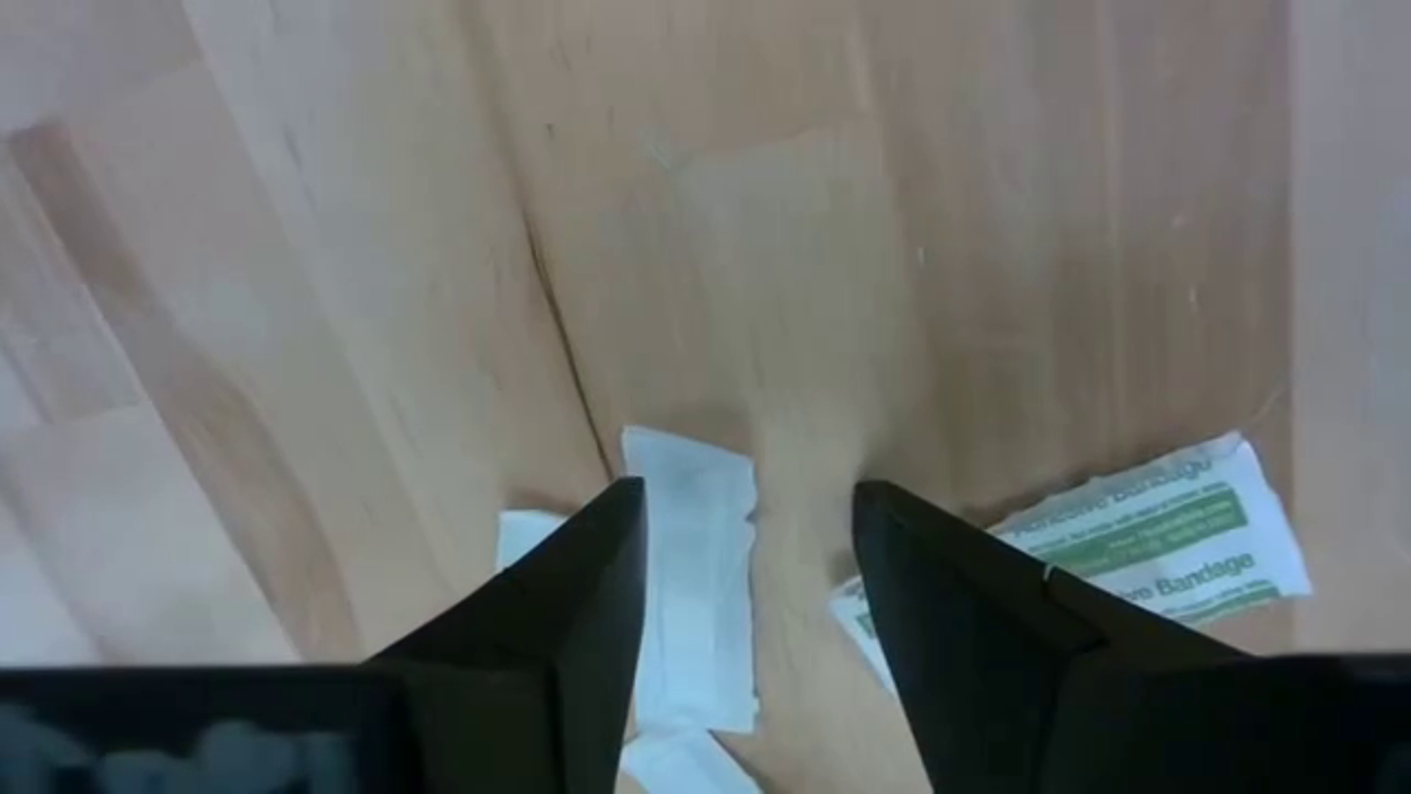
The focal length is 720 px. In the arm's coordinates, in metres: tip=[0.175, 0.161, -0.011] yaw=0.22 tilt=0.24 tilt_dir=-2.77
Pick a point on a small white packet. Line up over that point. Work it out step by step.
Small white packet: pixel (697, 629)
Spot straight below the gripper: (771, 520)
Gap right in the image: about -0.011 m
Gap up in the image: about -0.022 m
Image right, in the arm's axes = (cos(yaw), sin(yaw)) = (cos(0.22), sin(0.22)) = (0.976, 0.218)
Image up, in the arm's axes = (-sin(yaw), cos(yaw)) = (-0.218, 0.976)
Move = gap right * image right + gap up * image up = -0.011 * (0.976, 0.218) + (-0.022) * (-0.218, 0.976) = (-0.006, -0.024) m
New position = tip + move = (0.175, 0.161) + (-0.006, -0.024) = (0.169, 0.137) m
Length of the move = sqrt((-0.006)^2 + (-0.024)^2) = 0.025 m
Lined up to begin with (within 0.02 m)? 0.025 >= 0.02, so no
